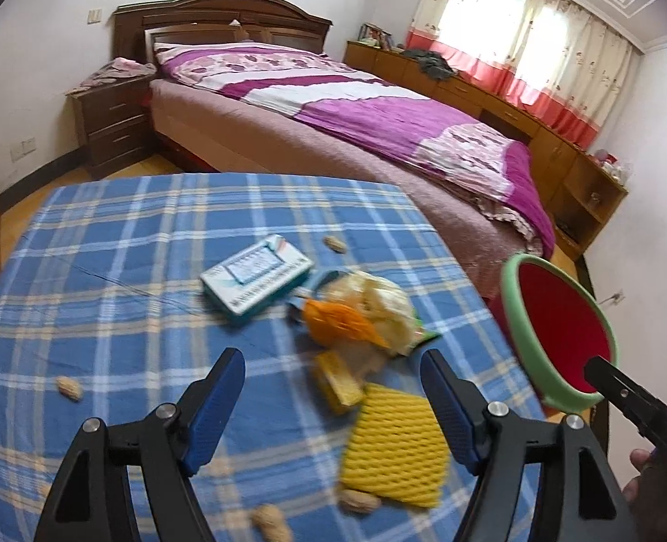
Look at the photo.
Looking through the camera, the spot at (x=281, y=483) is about 14.4 cm away.
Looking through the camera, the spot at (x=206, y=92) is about 100.8 cm away.
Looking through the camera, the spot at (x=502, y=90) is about 221.1 cm away.
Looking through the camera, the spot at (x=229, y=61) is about 127.7 cm away.
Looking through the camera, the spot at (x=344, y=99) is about 104.6 cm away.
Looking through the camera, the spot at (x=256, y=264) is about 24.2 cm away.
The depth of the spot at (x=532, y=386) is 24.3 cm.
